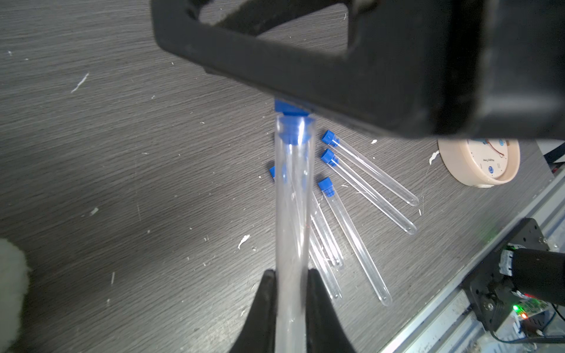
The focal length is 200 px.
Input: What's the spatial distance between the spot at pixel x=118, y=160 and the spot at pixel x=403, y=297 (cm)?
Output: 35.0cm
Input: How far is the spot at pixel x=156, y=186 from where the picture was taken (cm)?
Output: 19.0cm
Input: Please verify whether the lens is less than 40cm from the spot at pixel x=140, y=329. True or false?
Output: True
